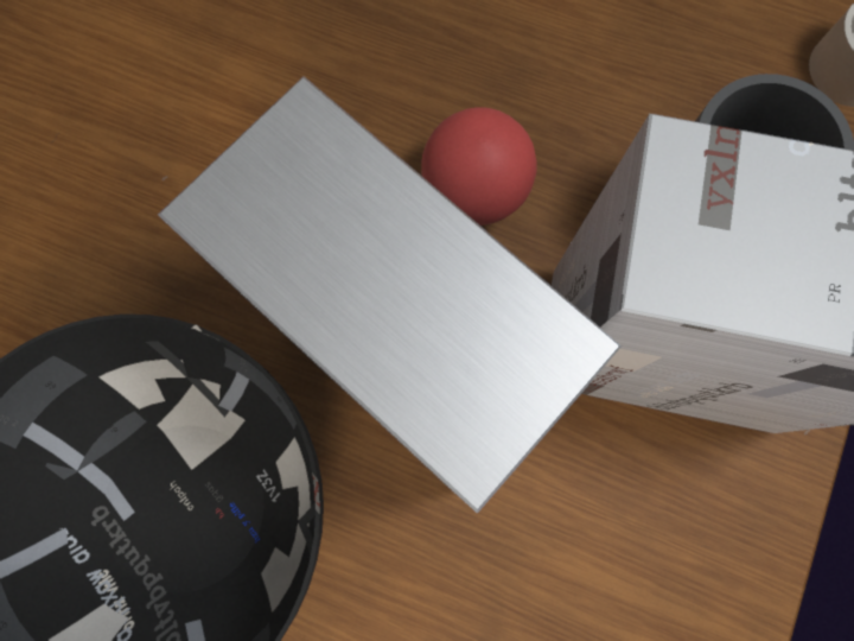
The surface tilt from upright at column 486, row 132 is 80°.
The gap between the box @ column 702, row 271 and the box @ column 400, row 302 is 9 millimeters.
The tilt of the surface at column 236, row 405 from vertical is 40°.
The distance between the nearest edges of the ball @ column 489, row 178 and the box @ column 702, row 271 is 33 millimeters.
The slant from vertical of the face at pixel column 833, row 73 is 1°.
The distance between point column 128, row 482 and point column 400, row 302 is 220 millimeters.
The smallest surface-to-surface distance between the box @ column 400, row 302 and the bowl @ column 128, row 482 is 15 millimeters.
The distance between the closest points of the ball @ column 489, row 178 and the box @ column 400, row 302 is 40 millimeters.
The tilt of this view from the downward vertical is 12°.
